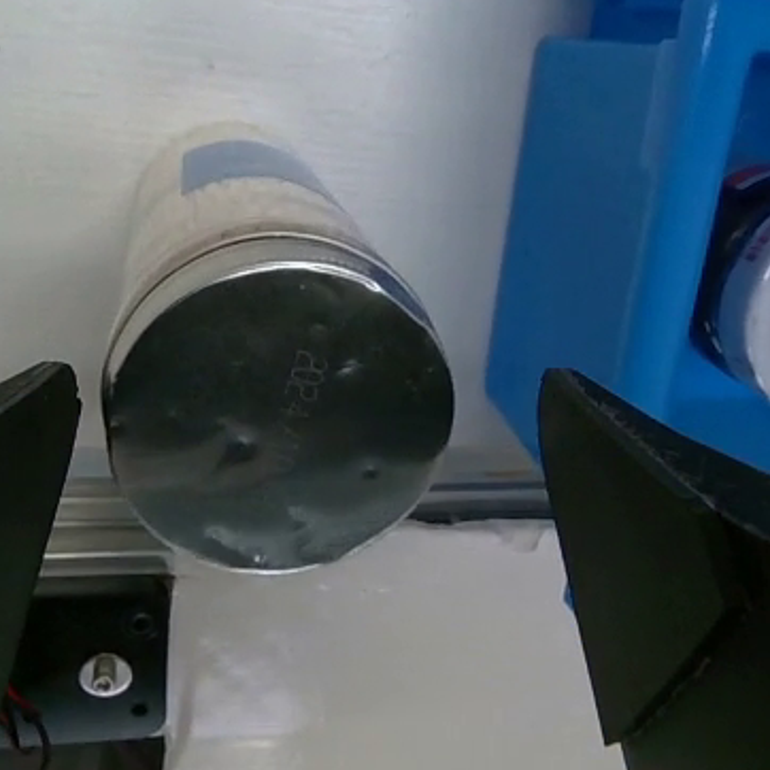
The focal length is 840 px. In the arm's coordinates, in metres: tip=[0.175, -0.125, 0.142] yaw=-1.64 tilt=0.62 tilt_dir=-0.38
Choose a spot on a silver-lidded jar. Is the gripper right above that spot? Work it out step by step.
Silver-lidded jar: pixel (279, 383)
Where the gripper would land: (302, 384)
Error right in the image ≈ -0.007 m
Error up in the image ≈ 0.009 m
Image right, in the arm's axes = (cos(yaw), sin(yaw)) = (cos(-1.64), sin(-1.64)) = (-0.069, -0.998)
Image up, in the arm's axes = (-sin(yaw), cos(yaw)) = (0.998, -0.069)
Move = error right × image right + error up × image up = -0.007 × (-0.069, -0.998) + 0.009 × (0.998, -0.069) = (0.009, 0.006) m
Goal = tip + move = (0.175, -0.125) + (0.009, 0.006) = (0.184, -0.119) m
Length of the move = √(0.009² + 0.006²) = 0.011 m
Lined up (within 0.02 m)? 0.011 < 0.02, so yes
